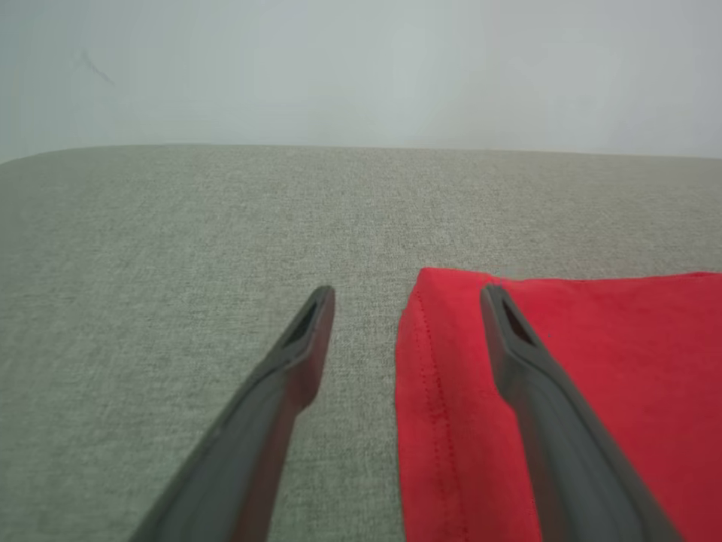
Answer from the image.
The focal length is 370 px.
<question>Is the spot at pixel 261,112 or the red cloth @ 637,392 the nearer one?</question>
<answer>The red cloth @ 637,392 is nearer the lens.</answer>
